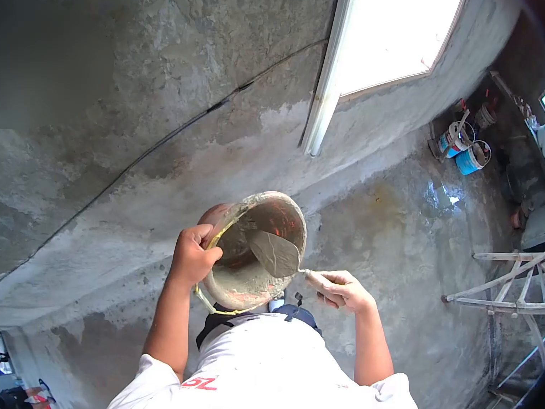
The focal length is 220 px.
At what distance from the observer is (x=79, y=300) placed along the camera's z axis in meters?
1.178

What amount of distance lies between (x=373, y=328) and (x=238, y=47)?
2.185 ft

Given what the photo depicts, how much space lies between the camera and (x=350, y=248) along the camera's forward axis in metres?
1.462

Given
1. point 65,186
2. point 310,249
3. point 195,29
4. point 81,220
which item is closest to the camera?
point 195,29

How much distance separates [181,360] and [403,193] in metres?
1.826

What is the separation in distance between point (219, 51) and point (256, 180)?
0.674 metres

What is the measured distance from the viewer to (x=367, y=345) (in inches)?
15.67

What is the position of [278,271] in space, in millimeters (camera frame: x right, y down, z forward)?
(16, 156, 498)

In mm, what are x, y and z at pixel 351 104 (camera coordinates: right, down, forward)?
(318, -386, 756)

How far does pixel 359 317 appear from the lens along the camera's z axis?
0.434 meters

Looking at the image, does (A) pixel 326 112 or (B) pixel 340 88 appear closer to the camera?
(B) pixel 340 88

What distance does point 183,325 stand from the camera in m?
0.364

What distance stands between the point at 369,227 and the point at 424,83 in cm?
104.9

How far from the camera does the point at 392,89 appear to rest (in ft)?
2.568

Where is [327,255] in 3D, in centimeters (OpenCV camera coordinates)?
(39.2, 35.1, 147.8)

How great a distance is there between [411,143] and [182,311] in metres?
2.044

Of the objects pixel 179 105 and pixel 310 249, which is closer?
pixel 179 105

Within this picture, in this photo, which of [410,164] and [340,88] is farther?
[410,164]

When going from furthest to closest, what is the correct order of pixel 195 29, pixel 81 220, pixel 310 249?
pixel 310 249 → pixel 81 220 → pixel 195 29

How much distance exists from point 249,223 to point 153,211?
1.233ft

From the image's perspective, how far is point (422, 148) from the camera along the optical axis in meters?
1.633

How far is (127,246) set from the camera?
2.846 ft

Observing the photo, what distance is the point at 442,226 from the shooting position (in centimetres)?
144.8
